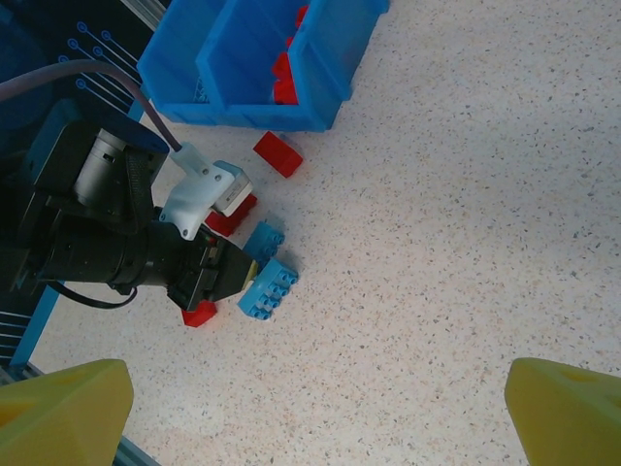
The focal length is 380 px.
The range from the camera to the blue bin near (240, 50) is 49cm.
The range from the camera to the red lego near (277, 152) is 46cm.
A grasp on the red lego near (277, 152) requires a jaw opening of about 3cm.
